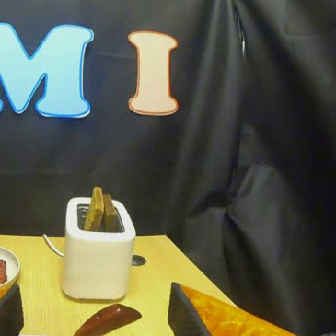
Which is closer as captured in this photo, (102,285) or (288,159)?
(102,285)

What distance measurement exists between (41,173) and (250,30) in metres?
0.92

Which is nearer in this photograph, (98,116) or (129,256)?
(129,256)

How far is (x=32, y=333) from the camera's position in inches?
13.77

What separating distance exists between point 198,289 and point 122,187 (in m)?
0.43

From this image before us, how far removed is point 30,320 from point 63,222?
0.45 metres

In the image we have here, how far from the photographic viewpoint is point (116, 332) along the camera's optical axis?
39.5 cm

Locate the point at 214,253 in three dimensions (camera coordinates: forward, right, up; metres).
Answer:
(0.892, 0.157, -0.300)

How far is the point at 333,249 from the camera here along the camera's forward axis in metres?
0.68

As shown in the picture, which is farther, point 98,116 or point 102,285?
point 98,116

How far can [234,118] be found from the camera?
3.111 feet

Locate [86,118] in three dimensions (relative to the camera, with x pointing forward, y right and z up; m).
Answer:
(0.792, -0.221, 0.158)

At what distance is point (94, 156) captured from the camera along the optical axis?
81.7cm

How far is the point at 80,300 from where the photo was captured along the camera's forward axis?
46.9 centimetres

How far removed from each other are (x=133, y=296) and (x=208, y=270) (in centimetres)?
42.6

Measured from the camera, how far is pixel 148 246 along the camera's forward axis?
29.32 inches

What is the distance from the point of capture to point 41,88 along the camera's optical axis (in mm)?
725
